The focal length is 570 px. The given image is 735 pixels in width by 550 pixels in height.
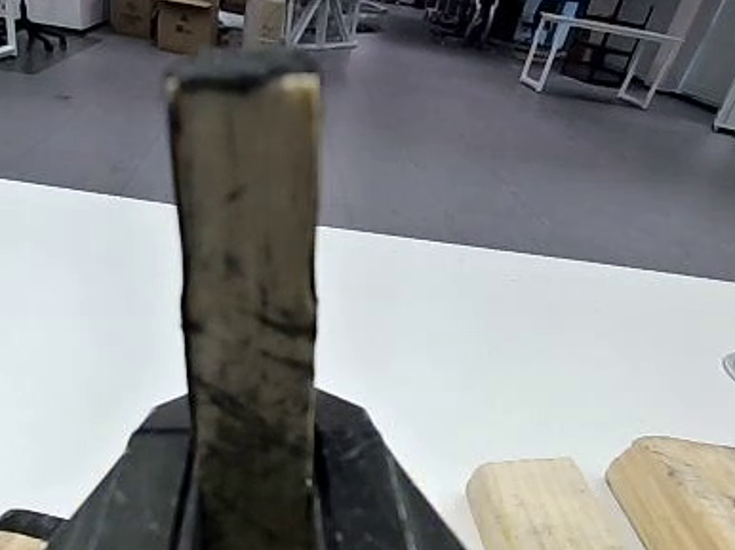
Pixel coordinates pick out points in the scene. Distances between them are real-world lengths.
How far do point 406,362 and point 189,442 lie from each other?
0.731ft

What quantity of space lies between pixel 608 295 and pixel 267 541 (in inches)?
15.15

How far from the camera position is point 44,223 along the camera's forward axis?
1.087 feet

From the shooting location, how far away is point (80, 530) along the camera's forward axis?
54 mm

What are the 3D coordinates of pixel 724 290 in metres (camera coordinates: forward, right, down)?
(0.459, 0.250, 0.015)

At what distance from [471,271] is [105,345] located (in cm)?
24.2

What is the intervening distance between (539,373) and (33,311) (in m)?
0.251

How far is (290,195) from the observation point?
0.053 meters

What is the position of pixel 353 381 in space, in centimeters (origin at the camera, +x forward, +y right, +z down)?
(26.2, -0.6, 4.9)

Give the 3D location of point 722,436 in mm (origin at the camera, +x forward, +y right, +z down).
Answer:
(290, 165, 78)

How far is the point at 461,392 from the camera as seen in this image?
0.898ft

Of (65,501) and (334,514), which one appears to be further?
(65,501)

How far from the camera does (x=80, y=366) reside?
228 mm

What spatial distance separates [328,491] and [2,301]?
25.8 centimetres

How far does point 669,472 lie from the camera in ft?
0.698

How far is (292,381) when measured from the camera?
5.8 centimetres

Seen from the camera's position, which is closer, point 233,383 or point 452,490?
point 233,383

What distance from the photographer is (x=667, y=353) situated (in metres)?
0.354

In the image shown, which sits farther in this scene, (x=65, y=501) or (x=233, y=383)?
(x=65, y=501)

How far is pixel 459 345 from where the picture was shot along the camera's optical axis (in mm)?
312

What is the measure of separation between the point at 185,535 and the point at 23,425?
17.6cm
